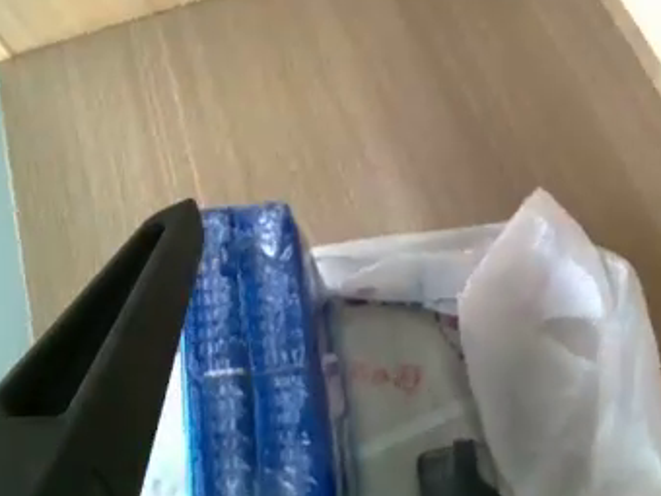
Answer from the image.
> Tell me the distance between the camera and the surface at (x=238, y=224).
Looks like 28.2 cm.
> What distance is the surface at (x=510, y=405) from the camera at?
Roughly 37.0 cm from the viewpoint.
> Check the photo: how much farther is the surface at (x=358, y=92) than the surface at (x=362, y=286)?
8.8 cm.
